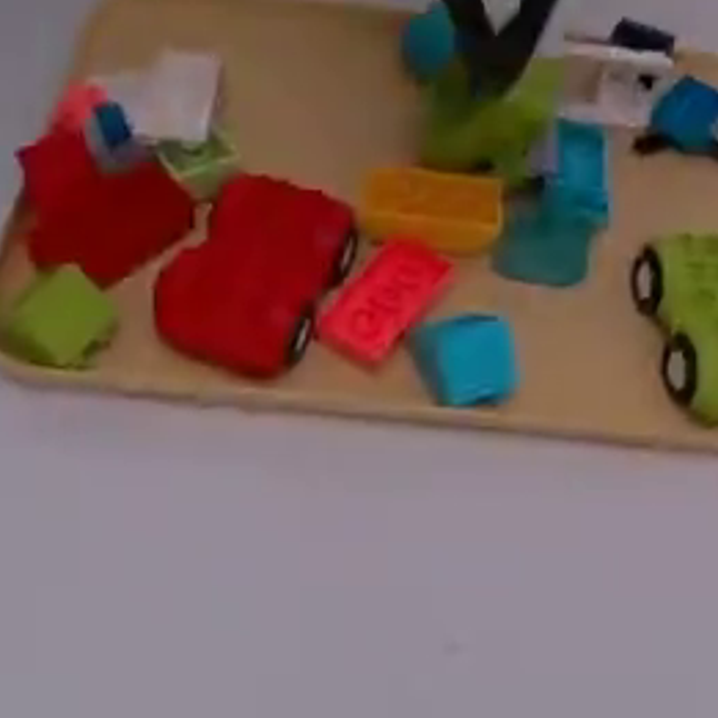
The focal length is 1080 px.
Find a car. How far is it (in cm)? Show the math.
Pixel: (232, 301)
Edge pixels: (198, 242), (314, 306)
Size in pixels = sqrt((314 - 198)^2 + (306 - 242)^2) = 132 px
Actual size: about 5.6 cm
Depth = focal length * actual size / size in pixels = 1080 * 5.6 / 132 = 45.8 cm
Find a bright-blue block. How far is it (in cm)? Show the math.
Pixel: (466, 361)
Edge pixels: (418, 371), (512, 352)
Size in pixels = sqrt((512 - 418)^2 + (371 - 352)^2) = 96 px
Actual size: about 3.9 cm
Depth = focal length * actual size / size in pixels = 1080 * 3.9 / 96 = 43.9 cm
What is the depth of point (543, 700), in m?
0.36
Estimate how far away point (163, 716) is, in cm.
34.0
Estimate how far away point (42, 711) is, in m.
0.34
